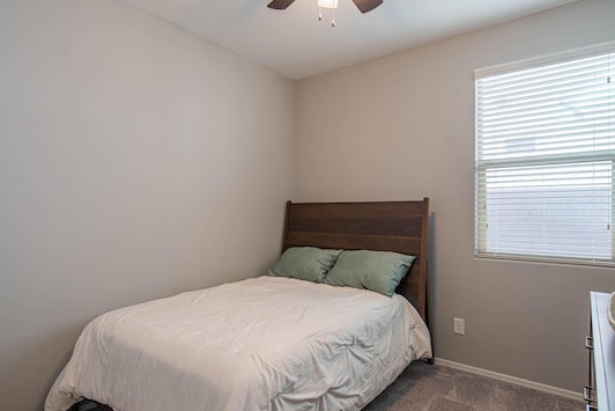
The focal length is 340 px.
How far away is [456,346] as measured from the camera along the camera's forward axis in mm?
2774

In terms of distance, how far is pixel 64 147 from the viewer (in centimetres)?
203

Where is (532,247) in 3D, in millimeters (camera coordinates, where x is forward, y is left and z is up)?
(2497, -1599, -295)

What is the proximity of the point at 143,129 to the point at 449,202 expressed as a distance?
2392 mm

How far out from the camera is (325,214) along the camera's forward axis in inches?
130

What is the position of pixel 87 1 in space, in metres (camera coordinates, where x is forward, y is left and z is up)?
(2.11, 1.38, 1.28)

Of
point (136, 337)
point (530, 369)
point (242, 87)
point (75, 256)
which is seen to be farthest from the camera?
point (242, 87)

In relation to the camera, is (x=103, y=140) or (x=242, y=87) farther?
(x=242, y=87)

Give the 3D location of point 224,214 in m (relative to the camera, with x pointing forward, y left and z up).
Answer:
(3.01, 0.73, -0.08)

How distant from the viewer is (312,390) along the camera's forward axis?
1.58 m

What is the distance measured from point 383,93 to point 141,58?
200 centimetres

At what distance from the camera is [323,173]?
355cm

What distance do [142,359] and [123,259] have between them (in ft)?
3.01

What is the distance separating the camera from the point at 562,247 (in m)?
2.39

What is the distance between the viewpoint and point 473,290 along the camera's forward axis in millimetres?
2693

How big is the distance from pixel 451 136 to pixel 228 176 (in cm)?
190

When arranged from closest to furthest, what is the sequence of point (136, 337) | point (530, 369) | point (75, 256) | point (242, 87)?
point (136, 337) → point (75, 256) → point (530, 369) → point (242, 87)

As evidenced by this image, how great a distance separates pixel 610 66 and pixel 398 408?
2.55 m

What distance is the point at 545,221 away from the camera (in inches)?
96.6

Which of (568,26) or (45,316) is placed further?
(568,26)

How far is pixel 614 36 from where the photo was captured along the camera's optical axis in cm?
221

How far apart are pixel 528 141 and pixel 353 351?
194 cm
